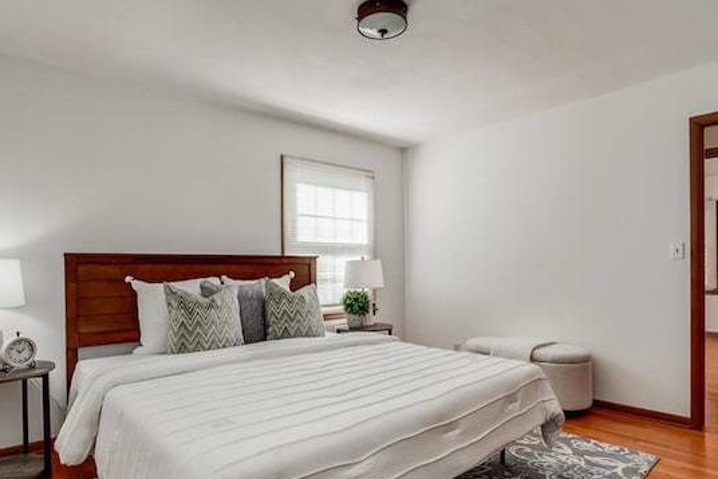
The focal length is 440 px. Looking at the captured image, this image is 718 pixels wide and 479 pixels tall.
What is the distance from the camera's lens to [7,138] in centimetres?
272

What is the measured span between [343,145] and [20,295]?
3161 millimetres

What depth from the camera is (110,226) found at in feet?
10.1

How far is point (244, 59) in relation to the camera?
292 centimetres

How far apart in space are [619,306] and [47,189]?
4.33 m

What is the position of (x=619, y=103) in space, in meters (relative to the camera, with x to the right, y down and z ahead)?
(2.08, -1.08, 3.67)

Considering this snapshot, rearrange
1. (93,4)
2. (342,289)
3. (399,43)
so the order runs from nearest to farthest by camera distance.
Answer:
(93,4)
(399,43)
(342,289)

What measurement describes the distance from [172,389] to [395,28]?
2171 mm

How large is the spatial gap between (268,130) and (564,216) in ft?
9.08

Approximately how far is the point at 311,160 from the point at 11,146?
2396 millimetres

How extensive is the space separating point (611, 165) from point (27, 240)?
171 inches

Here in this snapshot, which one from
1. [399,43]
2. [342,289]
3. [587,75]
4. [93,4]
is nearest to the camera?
[93,4]

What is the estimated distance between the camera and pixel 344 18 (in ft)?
8.08

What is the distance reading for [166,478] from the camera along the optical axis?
1269 mm

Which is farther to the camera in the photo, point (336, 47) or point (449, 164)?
point (449, 164)

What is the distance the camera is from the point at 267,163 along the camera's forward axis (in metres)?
4.03

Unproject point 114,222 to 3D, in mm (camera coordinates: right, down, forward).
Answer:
(-1775, -125, 3113)

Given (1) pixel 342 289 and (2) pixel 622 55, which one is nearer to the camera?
(2) pixel 622 55

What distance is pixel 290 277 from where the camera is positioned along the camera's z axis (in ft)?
12.6

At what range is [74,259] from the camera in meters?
2.85

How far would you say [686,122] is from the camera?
11.0 ft

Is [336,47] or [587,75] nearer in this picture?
[336,47]

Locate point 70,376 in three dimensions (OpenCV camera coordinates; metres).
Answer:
(-1.90, 0.90, 2.77)
